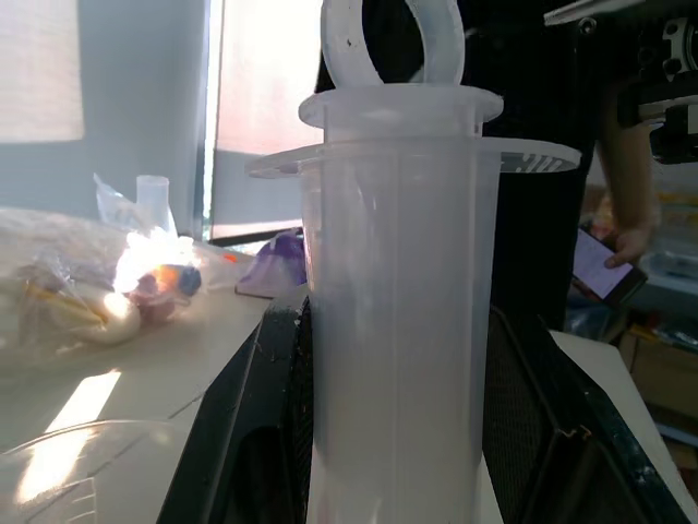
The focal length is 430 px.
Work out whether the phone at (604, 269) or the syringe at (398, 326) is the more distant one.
The phone
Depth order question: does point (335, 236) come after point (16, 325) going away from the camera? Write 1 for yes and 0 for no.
0
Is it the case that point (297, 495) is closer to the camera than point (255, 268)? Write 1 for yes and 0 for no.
1
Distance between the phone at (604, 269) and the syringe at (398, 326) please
82.6 cm
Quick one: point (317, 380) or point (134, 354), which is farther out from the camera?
Point (134, 354)
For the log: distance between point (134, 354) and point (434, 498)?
41.6 cm
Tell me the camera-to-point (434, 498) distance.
8.3 cm
